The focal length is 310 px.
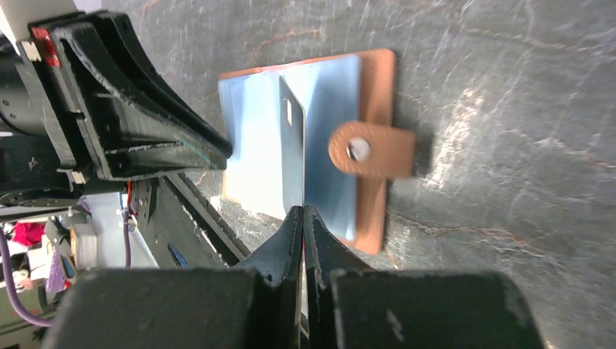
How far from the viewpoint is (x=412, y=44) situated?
0.145 metres

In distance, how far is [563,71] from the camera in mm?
108

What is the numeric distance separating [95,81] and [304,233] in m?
0.170

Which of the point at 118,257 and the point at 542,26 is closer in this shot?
the point at 542,26

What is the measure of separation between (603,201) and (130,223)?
527 mm

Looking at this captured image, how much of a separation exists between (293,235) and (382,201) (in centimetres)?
7.2

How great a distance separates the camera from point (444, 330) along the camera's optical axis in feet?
0.097

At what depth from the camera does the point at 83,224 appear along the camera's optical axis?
70.3cm

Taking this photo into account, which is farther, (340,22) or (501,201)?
(340,22)

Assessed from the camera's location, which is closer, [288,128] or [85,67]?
[288,128]

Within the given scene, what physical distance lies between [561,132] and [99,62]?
0.738ft

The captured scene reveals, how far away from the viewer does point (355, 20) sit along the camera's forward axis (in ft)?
0.547

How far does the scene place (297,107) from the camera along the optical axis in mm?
143

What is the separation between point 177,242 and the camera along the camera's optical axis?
35.9 centimetres

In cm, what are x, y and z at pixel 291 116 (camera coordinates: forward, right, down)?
(14.6, -0.7, -2.8)

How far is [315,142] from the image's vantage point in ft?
0.595

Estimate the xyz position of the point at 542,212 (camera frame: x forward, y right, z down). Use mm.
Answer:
(115, 87, 14)
